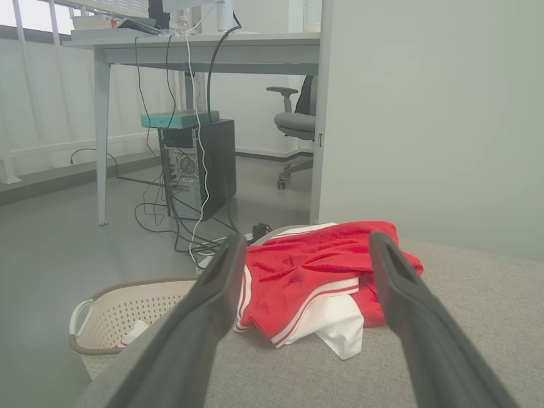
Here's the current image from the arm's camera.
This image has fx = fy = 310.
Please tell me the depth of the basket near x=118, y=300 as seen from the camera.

~79.4 centimeters

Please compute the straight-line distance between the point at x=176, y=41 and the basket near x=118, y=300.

~77.3 centimeters

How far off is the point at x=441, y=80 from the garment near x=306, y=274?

~62.6 centimeters

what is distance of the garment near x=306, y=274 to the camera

~32.6 centimeters

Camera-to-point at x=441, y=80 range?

~68.9 centimeters

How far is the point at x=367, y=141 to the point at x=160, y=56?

~75.4 centimeters

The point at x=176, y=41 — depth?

~101.7 centimeters

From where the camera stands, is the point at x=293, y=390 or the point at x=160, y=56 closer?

the point at x=293, y=390

